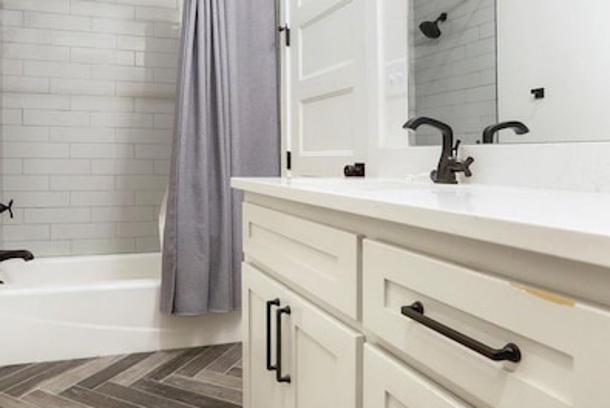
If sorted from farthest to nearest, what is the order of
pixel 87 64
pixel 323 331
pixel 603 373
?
1. pixel 87 64
2. pixel 323 331
3. pixel 603 373

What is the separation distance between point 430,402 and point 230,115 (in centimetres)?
196

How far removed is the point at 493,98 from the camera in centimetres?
135

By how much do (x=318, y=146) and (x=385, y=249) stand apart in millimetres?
1385

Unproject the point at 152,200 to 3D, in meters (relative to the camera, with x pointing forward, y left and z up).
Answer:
(3.06, 0.96, 0.02)

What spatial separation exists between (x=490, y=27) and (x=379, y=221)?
805 mm

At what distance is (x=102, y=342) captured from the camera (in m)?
2.33

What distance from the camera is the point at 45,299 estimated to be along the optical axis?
7.23ft

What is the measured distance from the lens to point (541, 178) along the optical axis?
3.86 ft

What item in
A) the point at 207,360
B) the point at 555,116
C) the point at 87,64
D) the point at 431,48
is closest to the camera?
the point at 555,116

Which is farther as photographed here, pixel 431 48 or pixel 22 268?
pixel 22 268

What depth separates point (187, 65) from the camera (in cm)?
239

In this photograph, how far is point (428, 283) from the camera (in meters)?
0.70

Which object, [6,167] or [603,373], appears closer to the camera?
[603,373]

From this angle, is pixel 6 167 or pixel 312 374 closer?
pixel 312 374

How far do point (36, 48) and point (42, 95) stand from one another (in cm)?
27

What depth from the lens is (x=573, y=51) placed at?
1.16 meters

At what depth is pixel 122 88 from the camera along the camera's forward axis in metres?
2.96

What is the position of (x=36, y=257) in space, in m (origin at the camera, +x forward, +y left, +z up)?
(2.75, 1.55, -0.31)

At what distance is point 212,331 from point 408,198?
191 centimetres

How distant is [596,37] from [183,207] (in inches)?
70.9

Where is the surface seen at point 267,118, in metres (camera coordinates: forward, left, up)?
(2.51, 0.19, 0.43)

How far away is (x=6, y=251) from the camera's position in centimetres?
252
